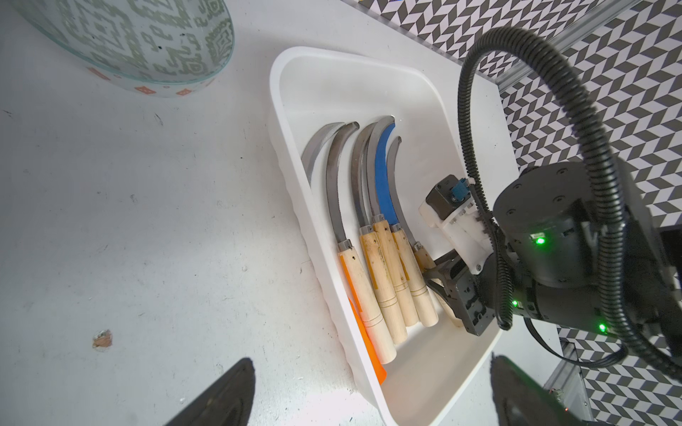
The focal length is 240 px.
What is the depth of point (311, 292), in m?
0.257
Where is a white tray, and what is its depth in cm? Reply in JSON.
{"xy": [328, 86], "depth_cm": 28.4}
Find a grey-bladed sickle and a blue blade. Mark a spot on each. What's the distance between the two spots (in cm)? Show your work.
Grey-bladed sickle: pixel (325, 134), depth ≈ 30.4 cm
Blue blade: pixel (380, 162), depth ≈ 33.9 cm
Gap across the image ≈ 7.7 cm
Depth gap = 33.9 - 30.4 = 3.5 cm
Total distance = sqrt(gap across the image^2 + depth gap^2) = sqrt(7.7^2 + 3.5^2) = 8.5 cm
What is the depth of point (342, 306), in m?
0.215
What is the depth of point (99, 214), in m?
0.174
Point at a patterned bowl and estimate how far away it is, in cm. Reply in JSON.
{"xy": [155, 46], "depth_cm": 20.0}
